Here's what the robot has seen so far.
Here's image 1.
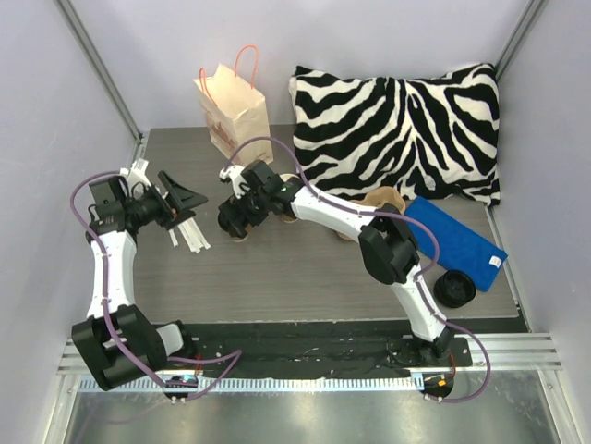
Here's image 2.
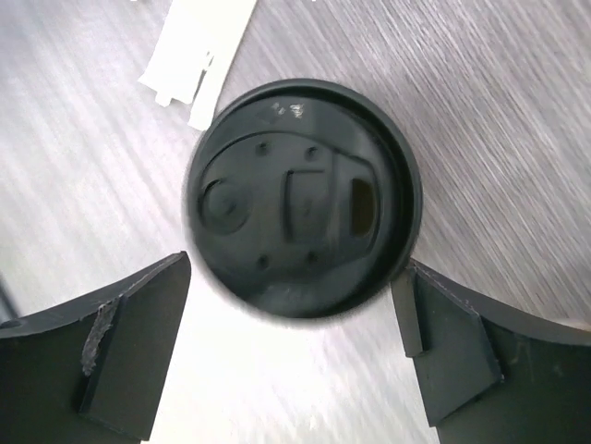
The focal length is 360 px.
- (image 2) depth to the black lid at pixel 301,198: 119 mm
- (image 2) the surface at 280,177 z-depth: 119 mm
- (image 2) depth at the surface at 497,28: 190 mm
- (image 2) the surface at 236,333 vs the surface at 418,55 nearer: the surface at 418,55
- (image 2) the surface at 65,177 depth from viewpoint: 265 mm
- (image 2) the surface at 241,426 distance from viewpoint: 252 mm
